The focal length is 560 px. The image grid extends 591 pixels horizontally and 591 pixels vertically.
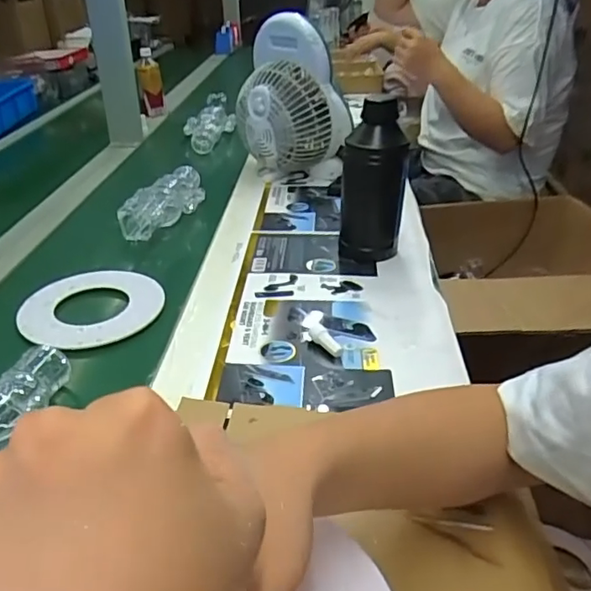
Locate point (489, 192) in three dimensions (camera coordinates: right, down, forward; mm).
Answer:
(478, -257, 1528)

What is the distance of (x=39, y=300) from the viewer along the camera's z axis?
0.76 metres

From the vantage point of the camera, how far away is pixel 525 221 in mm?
1434

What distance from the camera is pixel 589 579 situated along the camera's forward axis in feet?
4.05

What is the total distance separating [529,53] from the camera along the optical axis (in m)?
1.27

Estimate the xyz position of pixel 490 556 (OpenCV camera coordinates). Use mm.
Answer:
(141, 196, 427)

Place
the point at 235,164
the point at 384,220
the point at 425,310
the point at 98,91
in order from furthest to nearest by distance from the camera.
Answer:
the point at 98,91 → the point at 235,164 → the point at 384,220 → the point at 425,310

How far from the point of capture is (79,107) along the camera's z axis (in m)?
2.13

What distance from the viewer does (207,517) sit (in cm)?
15.6

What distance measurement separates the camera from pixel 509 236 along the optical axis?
1449 millimetres

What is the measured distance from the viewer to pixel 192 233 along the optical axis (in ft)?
3.36

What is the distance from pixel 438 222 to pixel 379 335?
31.10 inches

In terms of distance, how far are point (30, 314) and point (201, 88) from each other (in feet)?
4.95

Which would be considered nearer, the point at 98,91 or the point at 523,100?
the point at 523,100

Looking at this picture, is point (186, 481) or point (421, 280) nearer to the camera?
point (186, 481)

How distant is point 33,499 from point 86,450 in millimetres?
17

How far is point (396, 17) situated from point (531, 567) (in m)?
1.45

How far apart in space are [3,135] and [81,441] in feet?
5.88

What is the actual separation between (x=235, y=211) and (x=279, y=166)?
0.17 meters

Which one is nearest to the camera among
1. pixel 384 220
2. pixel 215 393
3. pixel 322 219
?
pixel 215 393

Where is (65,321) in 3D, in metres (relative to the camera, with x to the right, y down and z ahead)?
(-0.310, 0.036, 0.709)

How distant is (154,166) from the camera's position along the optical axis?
134.6cm

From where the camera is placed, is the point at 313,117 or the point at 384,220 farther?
the point at 313,117
